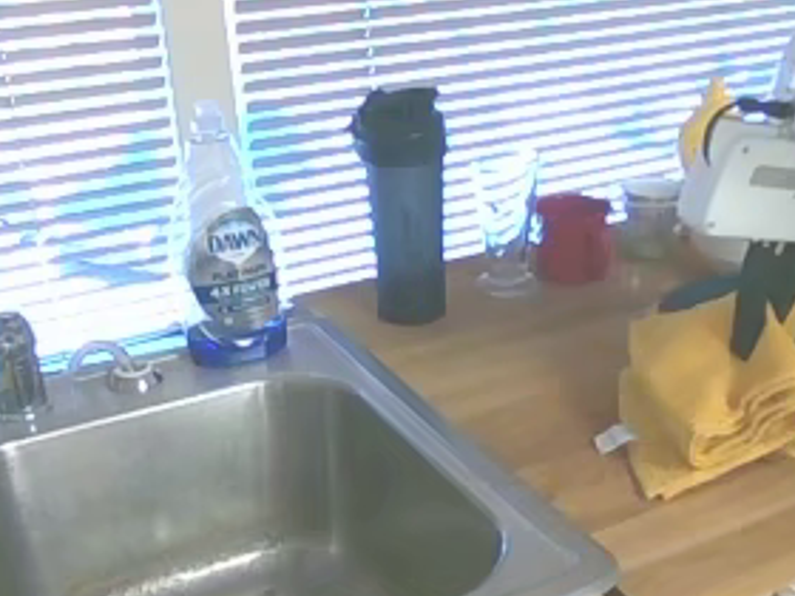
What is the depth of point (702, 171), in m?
0.786
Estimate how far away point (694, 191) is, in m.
0.791
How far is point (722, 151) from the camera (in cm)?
77.4
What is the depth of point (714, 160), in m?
0.779
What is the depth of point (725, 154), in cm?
77.1
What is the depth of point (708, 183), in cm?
78.1
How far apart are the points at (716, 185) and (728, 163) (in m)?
0.017
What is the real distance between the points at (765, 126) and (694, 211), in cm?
7.8
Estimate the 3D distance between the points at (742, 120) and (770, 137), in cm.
2.3
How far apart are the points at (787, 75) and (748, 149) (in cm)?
6.6
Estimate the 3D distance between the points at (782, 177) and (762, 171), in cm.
2.0
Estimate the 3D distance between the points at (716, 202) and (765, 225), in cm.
5.3
